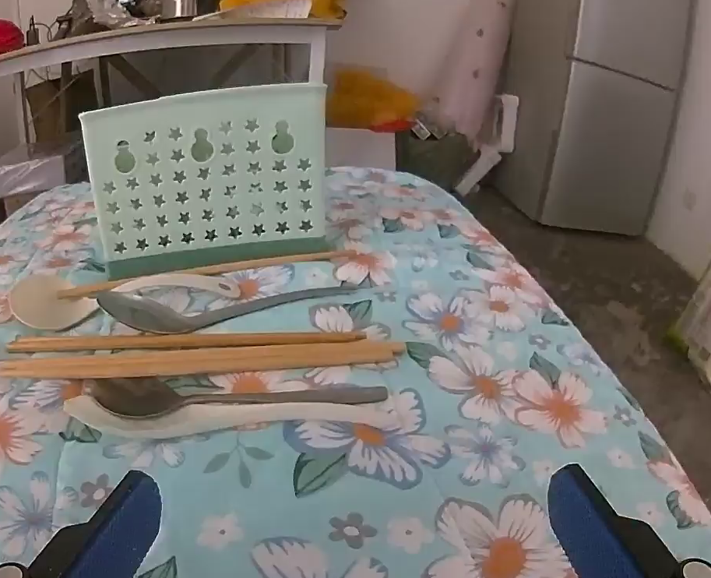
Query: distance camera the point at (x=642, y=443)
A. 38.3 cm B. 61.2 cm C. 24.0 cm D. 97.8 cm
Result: C.
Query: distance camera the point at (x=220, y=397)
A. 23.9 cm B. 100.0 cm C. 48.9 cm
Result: A.
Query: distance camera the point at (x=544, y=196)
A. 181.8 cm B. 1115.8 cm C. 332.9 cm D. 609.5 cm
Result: A.
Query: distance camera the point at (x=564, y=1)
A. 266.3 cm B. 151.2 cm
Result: B.
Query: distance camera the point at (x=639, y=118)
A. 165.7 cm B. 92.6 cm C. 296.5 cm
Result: A.
